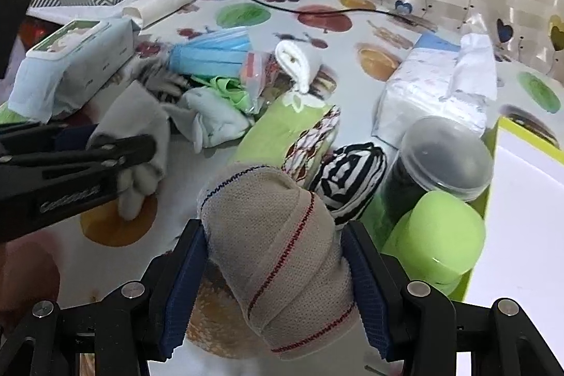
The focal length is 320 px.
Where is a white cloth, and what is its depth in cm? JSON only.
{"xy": [298, 58], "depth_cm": 24.6}
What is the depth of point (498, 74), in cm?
37.9
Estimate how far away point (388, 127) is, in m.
0.256
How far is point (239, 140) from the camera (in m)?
0.267
